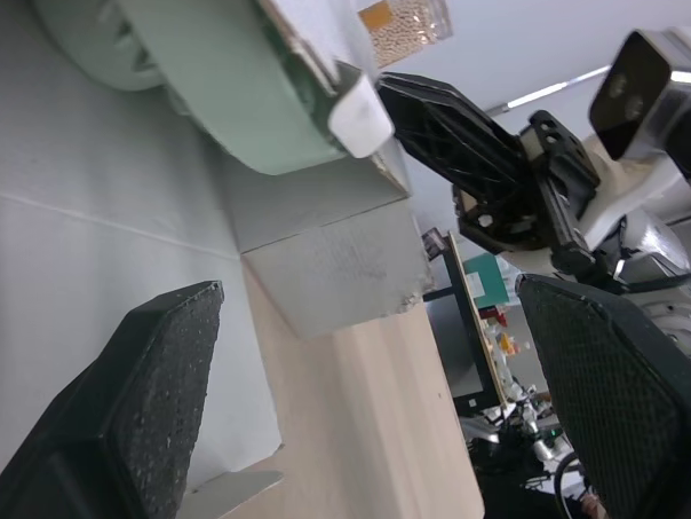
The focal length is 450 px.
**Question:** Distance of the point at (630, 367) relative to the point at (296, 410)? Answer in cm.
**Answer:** approximately 20.1 centimeters

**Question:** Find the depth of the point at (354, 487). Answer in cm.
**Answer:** approximately 27.6 centimeters

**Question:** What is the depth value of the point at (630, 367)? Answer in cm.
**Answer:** approximately 6.4 centimeters

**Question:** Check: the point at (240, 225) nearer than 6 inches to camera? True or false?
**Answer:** false

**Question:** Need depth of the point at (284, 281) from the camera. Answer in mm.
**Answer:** approximately 247 millimeters

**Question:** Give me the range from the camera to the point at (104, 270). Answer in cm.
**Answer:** approximately 14.7 centimeters

